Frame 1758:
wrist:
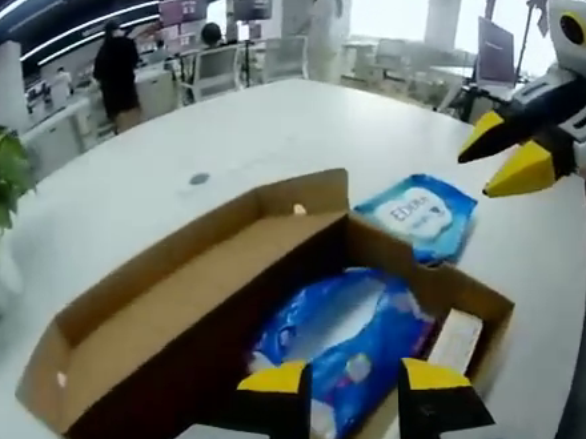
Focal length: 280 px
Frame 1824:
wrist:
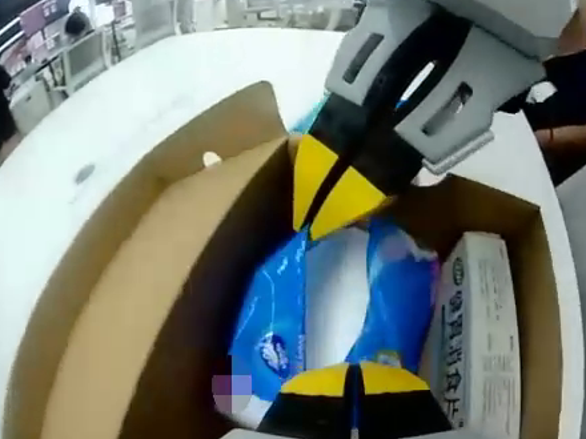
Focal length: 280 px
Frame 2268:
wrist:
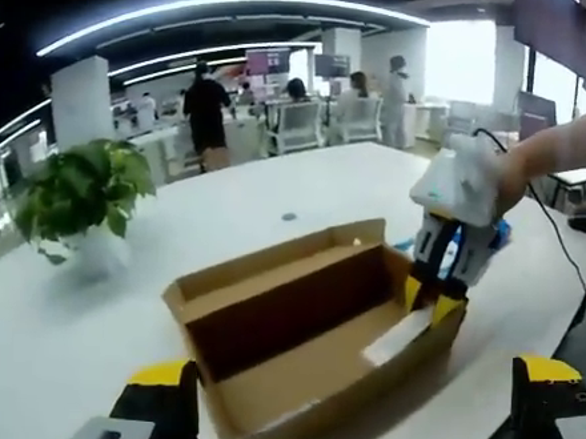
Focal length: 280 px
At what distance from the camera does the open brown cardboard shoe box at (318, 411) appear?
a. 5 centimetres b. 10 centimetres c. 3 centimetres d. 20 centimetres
d.

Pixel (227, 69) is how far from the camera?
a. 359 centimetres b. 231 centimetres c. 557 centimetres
c.

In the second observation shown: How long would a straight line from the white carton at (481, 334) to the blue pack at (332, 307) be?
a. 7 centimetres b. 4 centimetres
a.

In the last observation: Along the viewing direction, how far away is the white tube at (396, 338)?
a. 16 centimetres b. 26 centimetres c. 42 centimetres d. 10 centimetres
b.

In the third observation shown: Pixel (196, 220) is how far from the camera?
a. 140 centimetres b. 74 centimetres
b.

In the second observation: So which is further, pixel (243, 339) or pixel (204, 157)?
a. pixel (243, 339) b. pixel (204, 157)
b.

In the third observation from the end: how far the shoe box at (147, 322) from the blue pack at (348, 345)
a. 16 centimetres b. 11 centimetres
a.

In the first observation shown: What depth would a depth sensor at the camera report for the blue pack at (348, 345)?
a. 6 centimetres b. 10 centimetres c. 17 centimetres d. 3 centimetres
c.

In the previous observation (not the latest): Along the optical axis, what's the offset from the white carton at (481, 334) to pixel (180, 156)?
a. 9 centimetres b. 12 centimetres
b.

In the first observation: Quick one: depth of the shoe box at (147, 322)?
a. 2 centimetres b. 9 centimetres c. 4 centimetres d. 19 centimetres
d.

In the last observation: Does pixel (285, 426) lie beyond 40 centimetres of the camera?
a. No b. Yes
a.

